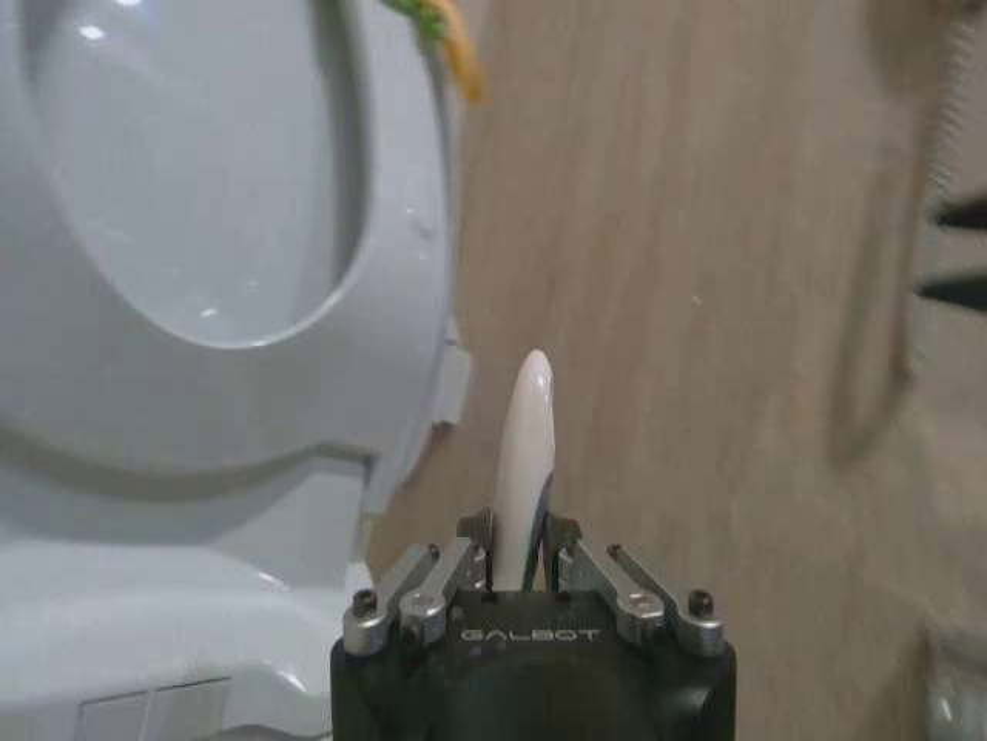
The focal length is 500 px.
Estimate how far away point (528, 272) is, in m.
0.782
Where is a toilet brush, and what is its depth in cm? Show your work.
Location: (520, 465)
Edges: (499, 467), (552, 474)
Size in the image = √((552 - 499)² + (474 - 467)²) = 53 px
Physical size ≈ 2.1 cm
Depth = focal length · physical size / size in the image = 500 · 2.1 / 53 = 19.8 cm
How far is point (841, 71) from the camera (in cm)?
55.3
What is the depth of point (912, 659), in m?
0.436
